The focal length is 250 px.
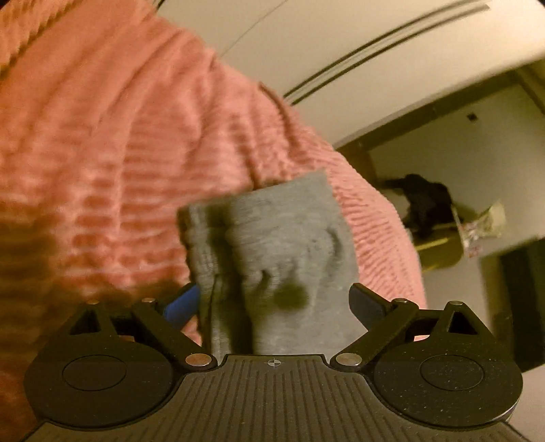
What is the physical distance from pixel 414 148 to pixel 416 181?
625 mm

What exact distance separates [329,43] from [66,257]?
112.3cm

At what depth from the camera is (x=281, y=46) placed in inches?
33.82

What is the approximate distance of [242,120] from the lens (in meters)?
0.27

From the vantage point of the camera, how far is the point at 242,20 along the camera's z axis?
0.73 m

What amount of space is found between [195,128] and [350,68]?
1055mm

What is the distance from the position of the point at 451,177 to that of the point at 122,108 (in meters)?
2.44

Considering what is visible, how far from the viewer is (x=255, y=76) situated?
1.00 meters

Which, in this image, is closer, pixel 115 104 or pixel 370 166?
pixel 115 104

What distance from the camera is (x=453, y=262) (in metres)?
1.70

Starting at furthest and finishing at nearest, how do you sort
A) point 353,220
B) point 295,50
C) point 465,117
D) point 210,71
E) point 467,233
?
point 465,117
point 467,233
point 295,50
point 353,220
point 210,71

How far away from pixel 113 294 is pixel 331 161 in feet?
1.31

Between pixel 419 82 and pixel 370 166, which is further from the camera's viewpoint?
pixel 370 166

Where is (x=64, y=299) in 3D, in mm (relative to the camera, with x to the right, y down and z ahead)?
(-117, 42, 102)

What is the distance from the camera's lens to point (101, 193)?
0.14 meters

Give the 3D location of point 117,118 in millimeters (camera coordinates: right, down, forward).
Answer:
(-122, -83, 158)

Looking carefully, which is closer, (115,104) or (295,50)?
(115,104)

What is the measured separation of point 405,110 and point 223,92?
132.9cm

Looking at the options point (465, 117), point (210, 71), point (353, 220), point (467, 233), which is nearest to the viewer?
point (210, 71)

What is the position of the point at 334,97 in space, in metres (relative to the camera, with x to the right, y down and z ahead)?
(0.295, -0.630, 1.124)

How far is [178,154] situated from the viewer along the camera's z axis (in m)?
0.19

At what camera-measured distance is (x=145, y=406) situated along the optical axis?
4.0cm

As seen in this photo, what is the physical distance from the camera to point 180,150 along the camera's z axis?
19.7 cm
